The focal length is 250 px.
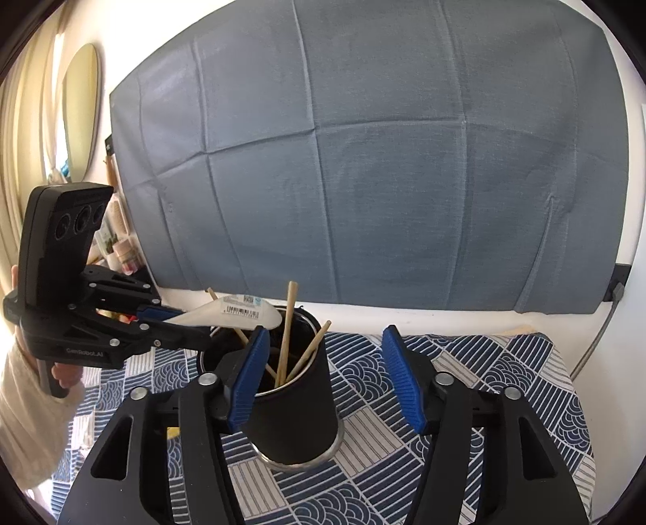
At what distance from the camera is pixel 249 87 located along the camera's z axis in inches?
11.94

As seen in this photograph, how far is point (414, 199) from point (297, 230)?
0.19 meters

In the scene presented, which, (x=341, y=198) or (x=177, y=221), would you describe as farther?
(x=177, y=221)

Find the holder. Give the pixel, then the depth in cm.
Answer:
(298, 412), 16.2 cm

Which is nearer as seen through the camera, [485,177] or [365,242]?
[485,177]

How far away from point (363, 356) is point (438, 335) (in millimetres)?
131

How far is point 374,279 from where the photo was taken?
40.9 cm

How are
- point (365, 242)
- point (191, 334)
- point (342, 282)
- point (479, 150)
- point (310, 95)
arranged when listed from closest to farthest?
point (191, 334)
point (479, 150)
point (310, 95)
point (365, 242)
point (342, 282)

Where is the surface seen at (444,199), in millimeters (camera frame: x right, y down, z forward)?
(171, -97, 309)

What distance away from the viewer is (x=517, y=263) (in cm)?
31.1

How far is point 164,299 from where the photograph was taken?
582mm

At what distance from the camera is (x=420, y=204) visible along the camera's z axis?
32.4cm

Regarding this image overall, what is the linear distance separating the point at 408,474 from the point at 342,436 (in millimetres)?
92

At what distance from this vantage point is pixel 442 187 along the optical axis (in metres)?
0.30

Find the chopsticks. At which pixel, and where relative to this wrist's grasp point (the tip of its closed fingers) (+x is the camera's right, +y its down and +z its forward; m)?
(287, 331), offset (-0.031, 0.017, 0.076)

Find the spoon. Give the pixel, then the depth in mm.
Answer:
(238, 313), 172 mm

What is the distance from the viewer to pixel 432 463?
0.147 ft

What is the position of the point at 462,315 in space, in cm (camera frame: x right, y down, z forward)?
(25.0, 8.3, 38.7)

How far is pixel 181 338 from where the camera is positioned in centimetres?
14.6

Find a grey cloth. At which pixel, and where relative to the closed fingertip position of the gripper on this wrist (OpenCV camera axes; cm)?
(363, 182), offset (5.8, -15.9, 20.4)

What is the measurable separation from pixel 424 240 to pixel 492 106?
23.0 cm
